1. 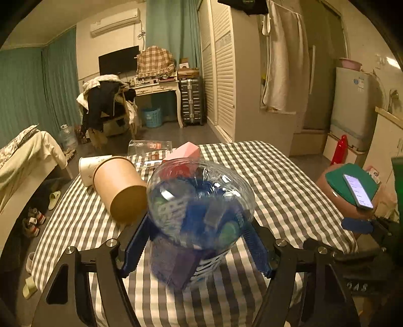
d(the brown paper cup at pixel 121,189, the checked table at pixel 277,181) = 10.6 in
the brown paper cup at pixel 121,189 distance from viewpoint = 7.1 in
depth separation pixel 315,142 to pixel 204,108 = 33.7 in
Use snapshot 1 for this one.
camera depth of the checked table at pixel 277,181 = 10.7 in
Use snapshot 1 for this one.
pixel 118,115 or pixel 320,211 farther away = pixel 118,115
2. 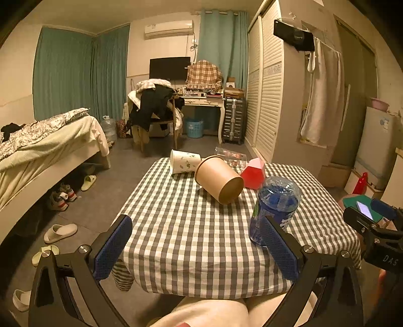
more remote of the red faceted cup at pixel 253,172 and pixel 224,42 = pixel 224,42
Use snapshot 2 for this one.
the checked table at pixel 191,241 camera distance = 9.5 in
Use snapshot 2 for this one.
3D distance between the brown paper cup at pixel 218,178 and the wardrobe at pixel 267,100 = 59.8 in
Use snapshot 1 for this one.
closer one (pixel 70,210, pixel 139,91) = pixel 70,210
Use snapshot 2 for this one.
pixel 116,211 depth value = 37.4 in
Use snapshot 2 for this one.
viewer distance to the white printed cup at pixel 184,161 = 16.3 in
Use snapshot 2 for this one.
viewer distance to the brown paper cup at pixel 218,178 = 12.0 in
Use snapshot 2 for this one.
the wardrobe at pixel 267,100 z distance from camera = 55.1 in
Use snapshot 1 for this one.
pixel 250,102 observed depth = 38.8 in
